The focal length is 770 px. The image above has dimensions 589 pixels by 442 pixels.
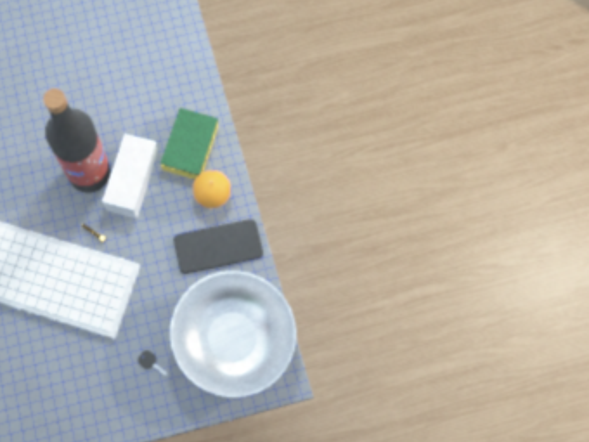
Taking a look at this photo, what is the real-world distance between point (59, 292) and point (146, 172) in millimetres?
246

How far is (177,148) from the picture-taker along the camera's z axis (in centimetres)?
130.9

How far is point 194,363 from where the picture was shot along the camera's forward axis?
1.223m

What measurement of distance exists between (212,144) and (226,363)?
0.381 metres

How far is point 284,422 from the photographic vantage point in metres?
2.086

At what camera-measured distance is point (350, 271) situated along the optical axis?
2221 millimetres

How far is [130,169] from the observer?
126.9cm

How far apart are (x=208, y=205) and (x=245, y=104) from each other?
110.4cm

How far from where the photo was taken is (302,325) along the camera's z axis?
2164 mm

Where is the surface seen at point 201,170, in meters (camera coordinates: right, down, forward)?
(-0.159, -0.086, 1.310)

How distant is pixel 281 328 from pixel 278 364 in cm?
5.9

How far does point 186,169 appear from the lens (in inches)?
51.16

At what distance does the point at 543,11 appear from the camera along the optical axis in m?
2.517

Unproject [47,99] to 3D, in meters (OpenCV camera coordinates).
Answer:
(-0.339, -0.167, 1.028)

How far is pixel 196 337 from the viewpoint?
124.7 cm

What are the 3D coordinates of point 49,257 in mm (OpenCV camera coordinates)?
(-409, 62, 1251)
